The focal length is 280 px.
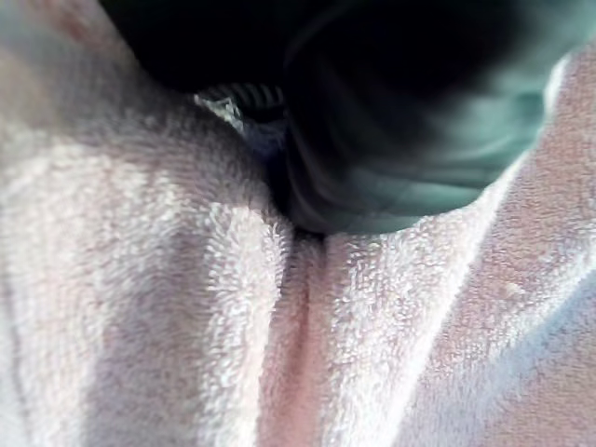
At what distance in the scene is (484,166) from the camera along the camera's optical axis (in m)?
0.065

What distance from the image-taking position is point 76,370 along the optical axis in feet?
0.279

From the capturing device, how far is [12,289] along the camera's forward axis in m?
0.079

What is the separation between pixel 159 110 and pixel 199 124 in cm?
1.3

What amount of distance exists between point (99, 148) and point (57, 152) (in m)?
0.012

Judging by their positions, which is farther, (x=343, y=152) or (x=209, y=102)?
(x=209, y=102)

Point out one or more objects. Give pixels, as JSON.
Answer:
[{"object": "towel", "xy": [279, 326]}]

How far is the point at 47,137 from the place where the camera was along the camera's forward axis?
0.265 ft

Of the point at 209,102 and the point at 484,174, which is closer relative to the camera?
the point at 484,174

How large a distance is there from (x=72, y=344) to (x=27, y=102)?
7.2 centimetres

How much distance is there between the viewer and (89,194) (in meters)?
0.084

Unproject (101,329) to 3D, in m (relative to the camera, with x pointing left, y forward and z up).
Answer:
(0.062, 0.085, -0.029)

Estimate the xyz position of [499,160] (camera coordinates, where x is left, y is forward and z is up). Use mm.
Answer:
(-44, 63, 17)

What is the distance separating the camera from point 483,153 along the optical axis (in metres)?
0.060

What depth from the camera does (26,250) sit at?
8.2 centimetres

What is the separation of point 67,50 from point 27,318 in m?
0.077

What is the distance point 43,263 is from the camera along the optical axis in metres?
0.083
